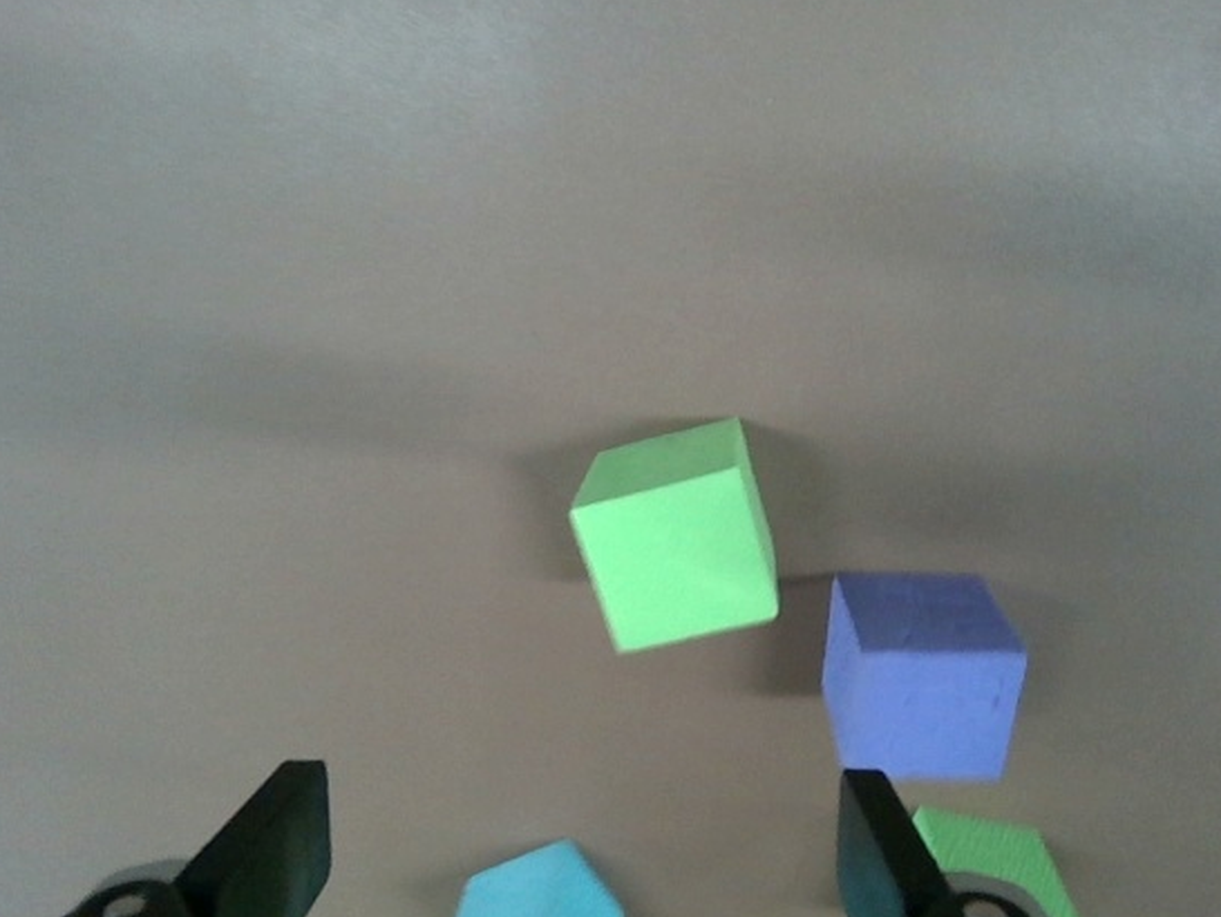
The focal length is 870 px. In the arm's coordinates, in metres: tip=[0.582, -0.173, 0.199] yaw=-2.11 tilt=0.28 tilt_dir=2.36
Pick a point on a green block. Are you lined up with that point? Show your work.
Green block: at (669, 524)
Going straight down, the gripper lands at: (638, 509)
Offset right in the picture: about 0.011 m
Offset up in the picture: about -0.005 m
Picture right, in the arm's axes = (cos(yaw), sin(yaw)) = (cos(-2.11), sin(-2.11)) = (-0.513, -0.858)
Picture up, in the arm's axes = (-sin(yaw), cos(yaw)) = (0.858, -0.513)
Move = offset right * picture right + offset up * picture up = 0.011 * (-0.513, -0.858) + (-0.005) * (0.858, -0.513) = (-0.010, -0.007) m
Target = tip + move = (0.582, -0.173) + (-0.010, -0.007) = (0.572, -0.180) m
Distance to move = sqrt((-0.010)^2 + (-0.007)^2) = 0.012 m
Lined up (within 0.02 m)? 0.012 < 0.02, so yes
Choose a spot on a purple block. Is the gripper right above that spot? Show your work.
Purple block: at (924, 669)
Going straight down, the gripper lands at: (638, 509)
Offset right in the picture: about 0.106 m
Offset up in the picture: about -0.065 m
Picture right, in the arm's axes = (cos(yaw), sin(yaw)) = (cos(-2.11), sin(-2.11)) = (-0.513, -0.858)
Picture up, in the arm's axes = (-sin(yaw), cos(yaw)) = (0.858, -0.513)
Move = offset right * picture right + offset up * picture up = 0.106 * (-0.513, -0.858) + (-0.065) * (0.858, -0.513) = (-0.110, -0.058) m
Target = tip + move = (0.582, -0.173) + (-0.110, -0.058) = (0.472, -0.231) m
Distance to move = sqrt((-0.110)^2 + (-0.058)^2) = 0.124 m
Lined up (within 0.02 m)? 0.124 >= 0.02, so no
